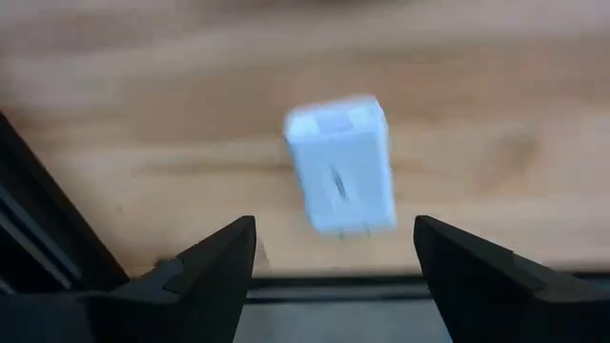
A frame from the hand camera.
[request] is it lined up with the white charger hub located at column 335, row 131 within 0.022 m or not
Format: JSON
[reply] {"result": false}
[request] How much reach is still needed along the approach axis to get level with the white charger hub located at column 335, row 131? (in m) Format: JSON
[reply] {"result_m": 0.010}
